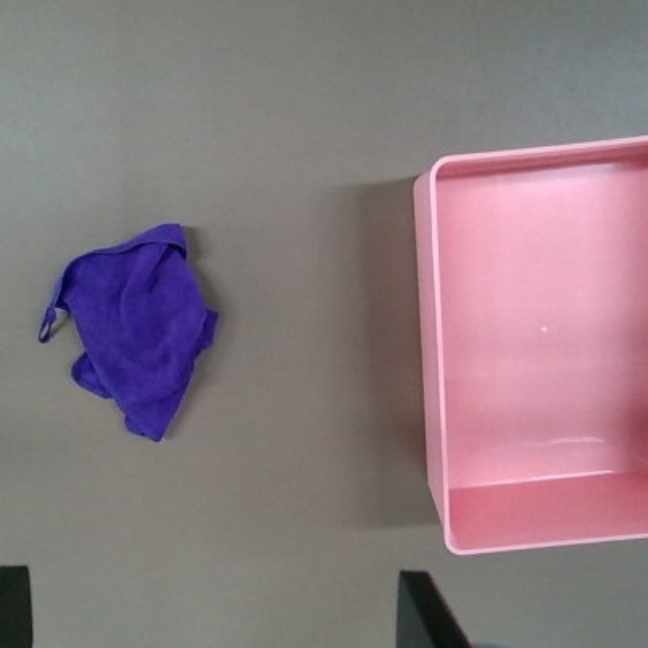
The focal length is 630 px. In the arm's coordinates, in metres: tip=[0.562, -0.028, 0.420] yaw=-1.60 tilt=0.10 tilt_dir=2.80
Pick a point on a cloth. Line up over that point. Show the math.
Cloth: pixel (131, 295)
Going straight down, the gripper lands at: (259, 323)
Gap right in the picture ≈ -0.110 m
Gap up in the picture ≈ 0.032 m
Picture right, in the arm's axes = (cos(yaw), sin(yaw)) = (cos(-1.60), sin(-1.60)) = (-0.029, -1.000)
Picture up, in the arm's axes = (-sin(yaw), cos(yaw)) = (1.000, -0.029)
Move = gap right × picture right + gap up × picture up = -0.110 × (-0.029, -1.000) + 0.032 × (1.000, -0.029) = (0.035, 0.109) m
Goal = tip + move = (0.562, -0.028) + (0.035, 0.109) = (0.597, 0.081) m
Length of the move = √(0.035² + 0.109²) = 0.114 m
Already lined up (within 0.02 m)? 0.114 ≥ 0.02, so no
